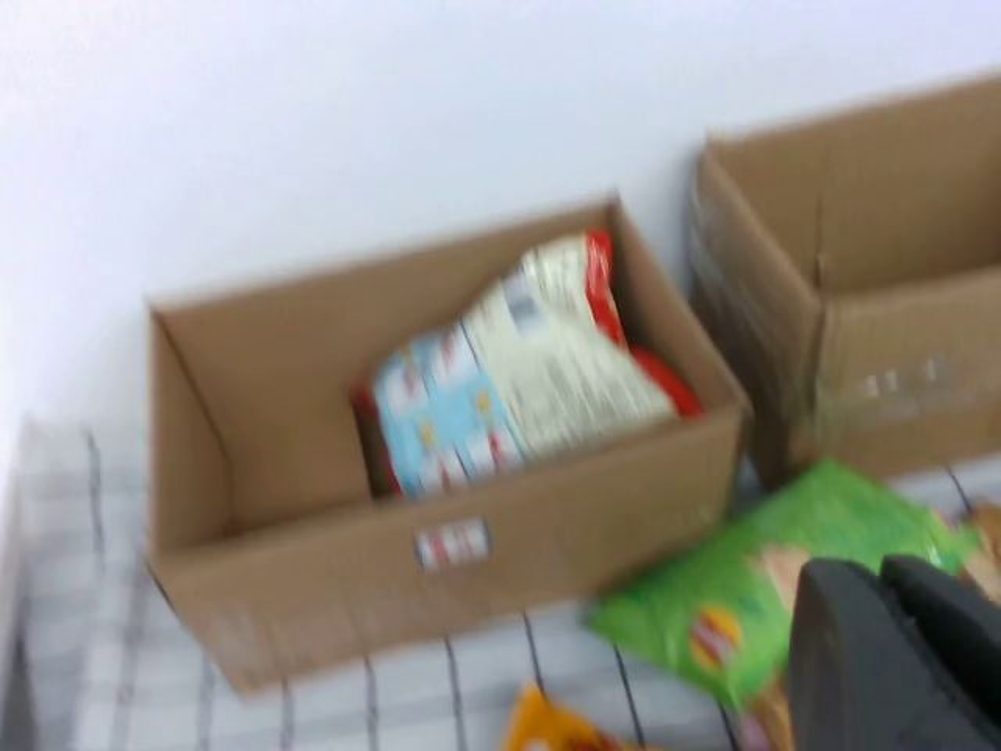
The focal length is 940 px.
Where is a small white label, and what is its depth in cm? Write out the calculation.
Location: (457, 543)
Edge pixels: (417, 553), (489, 536)
Apparent span = √((489 - 417)² + (553 - 536)²) = 74 px
Real span ≈ 3.9 cm
Distance = focal length · real span / apparent span = 940 · 3.9 / 74 = 49.5 cm
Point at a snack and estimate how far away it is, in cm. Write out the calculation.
Location: (537, 376)
Edge pixels: (373, 405), (621, 328)
Apparent span = √((621 - 373)² + (405 - 328)²) = 260 px
Real span ≈ 17.3 cm
Distance = focal length · real span / apparent span = 940 · 17.3 / 260 = 62.5 cm
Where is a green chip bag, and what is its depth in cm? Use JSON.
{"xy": [707, 617], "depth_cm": 49.1}
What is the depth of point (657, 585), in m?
0.533
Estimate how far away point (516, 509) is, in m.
0.490
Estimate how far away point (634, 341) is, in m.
0.632
